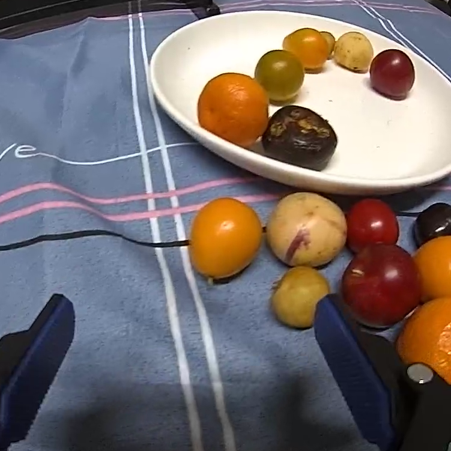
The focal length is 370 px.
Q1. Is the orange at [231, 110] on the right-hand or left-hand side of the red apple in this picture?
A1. Left.

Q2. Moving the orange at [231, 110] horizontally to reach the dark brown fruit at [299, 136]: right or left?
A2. Right.

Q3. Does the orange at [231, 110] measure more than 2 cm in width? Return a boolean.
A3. True

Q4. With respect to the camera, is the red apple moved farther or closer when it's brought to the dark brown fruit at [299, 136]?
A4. Farther.

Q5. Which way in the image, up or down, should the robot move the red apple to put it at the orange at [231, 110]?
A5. Up.

